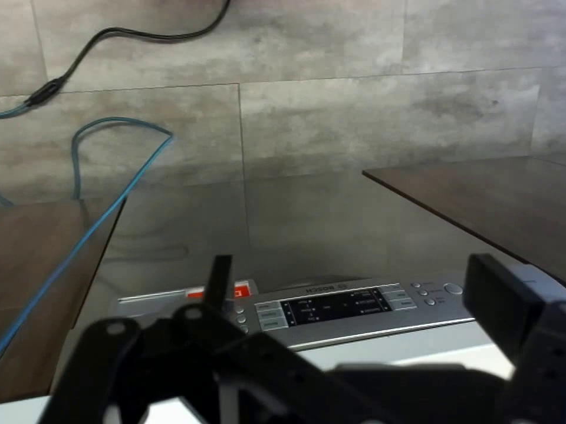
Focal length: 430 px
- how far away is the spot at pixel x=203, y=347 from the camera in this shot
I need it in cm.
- Around 10.1 cm.
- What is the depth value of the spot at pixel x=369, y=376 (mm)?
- 95 mm or so.
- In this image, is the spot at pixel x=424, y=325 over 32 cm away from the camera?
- Yes.
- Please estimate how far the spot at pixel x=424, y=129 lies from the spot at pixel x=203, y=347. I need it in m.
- It comes to 1.275 m.
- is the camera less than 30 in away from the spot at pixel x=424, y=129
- No.
